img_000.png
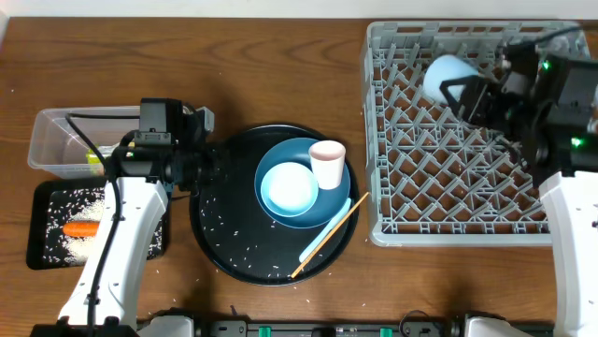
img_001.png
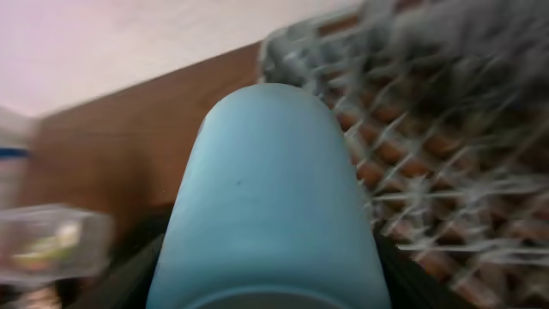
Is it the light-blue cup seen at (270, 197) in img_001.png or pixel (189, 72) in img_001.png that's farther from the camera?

pixel (189, 72) in img_001.png

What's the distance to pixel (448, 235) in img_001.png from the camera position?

28.0 cm

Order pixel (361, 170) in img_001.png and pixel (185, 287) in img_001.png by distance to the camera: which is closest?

pixel (185, 287) in img_001.png

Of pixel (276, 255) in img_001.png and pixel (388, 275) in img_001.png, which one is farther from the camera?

pixel (388, 275) in img_001.png

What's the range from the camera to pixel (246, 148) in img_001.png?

8.4 cm

